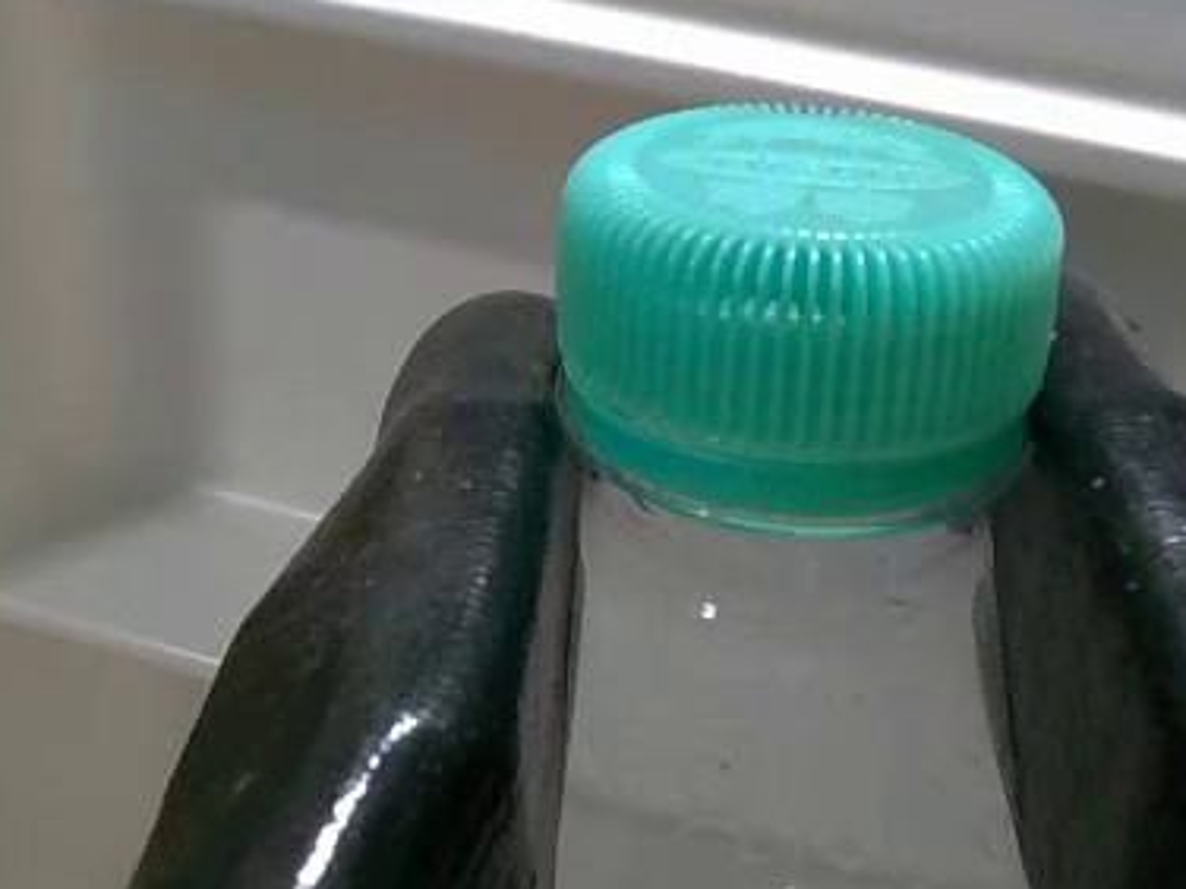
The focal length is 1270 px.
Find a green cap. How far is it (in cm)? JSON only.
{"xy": [805, 297], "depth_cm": 6.7}
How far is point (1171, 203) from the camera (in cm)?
26.5
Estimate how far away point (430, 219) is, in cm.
35.7
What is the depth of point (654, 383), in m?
0.071
